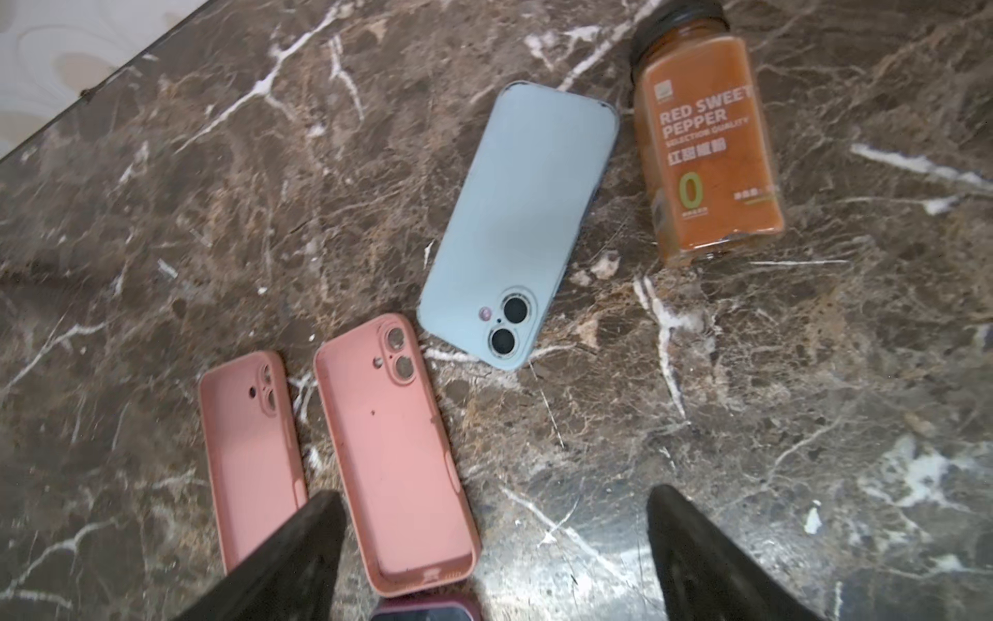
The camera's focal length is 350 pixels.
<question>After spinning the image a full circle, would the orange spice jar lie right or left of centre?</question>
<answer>right</answer>
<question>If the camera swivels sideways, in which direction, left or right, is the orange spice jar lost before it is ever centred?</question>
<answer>left</answer>
